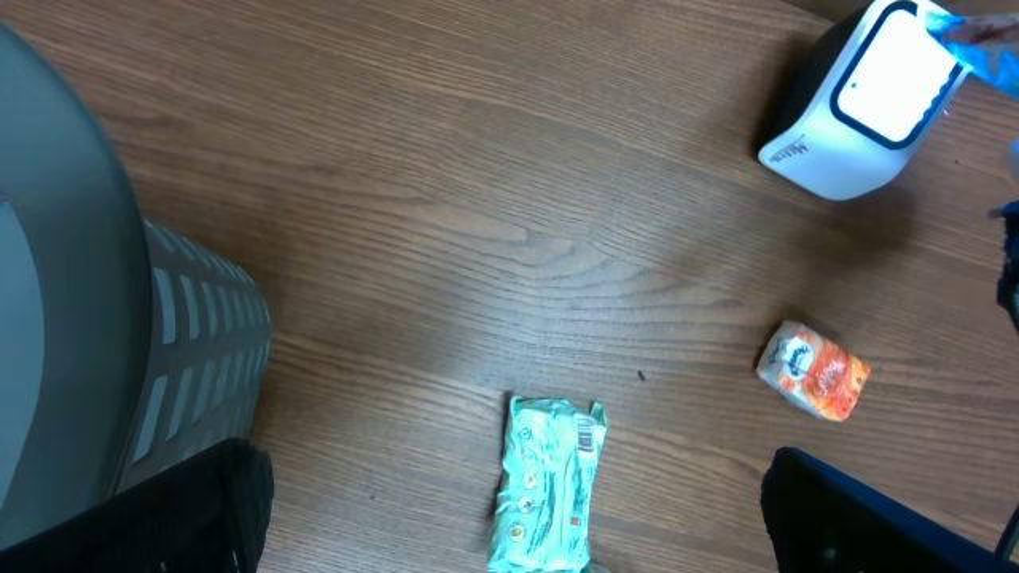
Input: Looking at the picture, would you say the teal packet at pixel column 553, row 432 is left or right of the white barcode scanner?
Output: left
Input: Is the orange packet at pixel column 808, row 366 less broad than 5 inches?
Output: Yes
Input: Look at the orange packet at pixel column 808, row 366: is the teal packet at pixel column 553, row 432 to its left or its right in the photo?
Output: left
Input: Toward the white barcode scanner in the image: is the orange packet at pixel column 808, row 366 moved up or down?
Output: up
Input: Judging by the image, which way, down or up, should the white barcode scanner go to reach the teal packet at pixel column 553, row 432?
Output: down
